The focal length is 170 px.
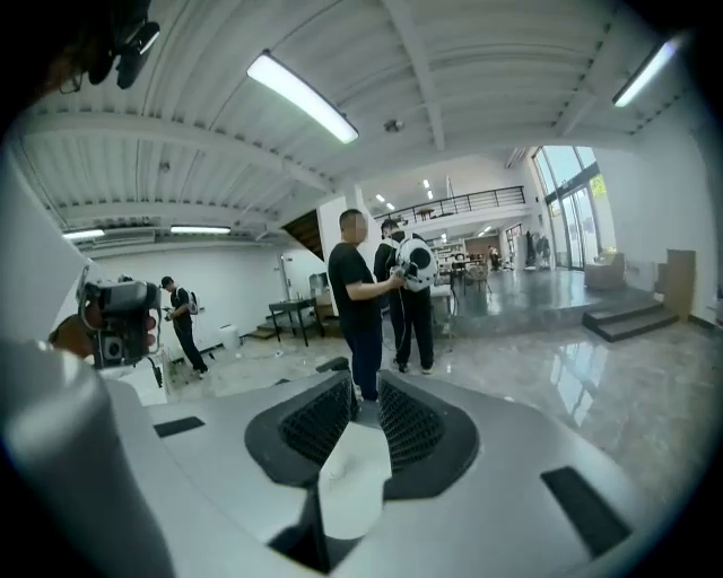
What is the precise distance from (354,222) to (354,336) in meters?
0.80

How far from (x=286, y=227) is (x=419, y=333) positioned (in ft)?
13.06

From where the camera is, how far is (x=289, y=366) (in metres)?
2.34

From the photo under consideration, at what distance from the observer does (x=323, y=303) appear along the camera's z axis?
3.51m

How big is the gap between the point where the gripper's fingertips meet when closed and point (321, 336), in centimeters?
350.8

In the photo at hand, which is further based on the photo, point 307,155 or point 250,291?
point 250,291

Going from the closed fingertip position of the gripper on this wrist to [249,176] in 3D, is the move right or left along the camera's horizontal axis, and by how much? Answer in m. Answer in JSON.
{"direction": "left", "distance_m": 1.683}

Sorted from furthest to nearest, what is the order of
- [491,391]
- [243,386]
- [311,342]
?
[311,342], [243,386], [491,391]

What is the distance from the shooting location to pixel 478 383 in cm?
132.0

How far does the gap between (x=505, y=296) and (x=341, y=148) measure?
12.613 ft

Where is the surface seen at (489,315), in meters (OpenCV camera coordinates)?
(1.840, 0.401, 2.131)

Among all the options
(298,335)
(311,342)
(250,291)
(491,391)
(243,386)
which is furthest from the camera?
(250,291)

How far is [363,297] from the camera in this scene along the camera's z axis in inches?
41.80

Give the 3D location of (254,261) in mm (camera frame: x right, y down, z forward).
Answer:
(-3178, -784, 4501)

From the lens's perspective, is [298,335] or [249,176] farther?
[298,335]

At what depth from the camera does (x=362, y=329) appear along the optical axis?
1148mm

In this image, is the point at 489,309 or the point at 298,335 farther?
the point at 298,335

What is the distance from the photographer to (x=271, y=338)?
3691 mm

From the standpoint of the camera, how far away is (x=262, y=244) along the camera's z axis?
14.442 feet

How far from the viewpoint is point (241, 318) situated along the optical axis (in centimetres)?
405.4

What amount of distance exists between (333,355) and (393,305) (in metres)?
1.41

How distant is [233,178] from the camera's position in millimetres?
1897

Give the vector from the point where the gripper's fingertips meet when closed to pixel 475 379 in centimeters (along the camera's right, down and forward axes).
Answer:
(111.0, 85.4, 127.8)

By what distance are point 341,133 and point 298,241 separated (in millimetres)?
3573

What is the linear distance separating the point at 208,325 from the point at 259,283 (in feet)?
6.03

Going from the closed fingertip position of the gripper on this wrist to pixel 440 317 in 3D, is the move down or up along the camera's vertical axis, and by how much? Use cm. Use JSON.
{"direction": "down", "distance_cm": 36.8}

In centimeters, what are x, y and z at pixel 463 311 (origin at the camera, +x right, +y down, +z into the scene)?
(168.6, 38.7, 260.2)
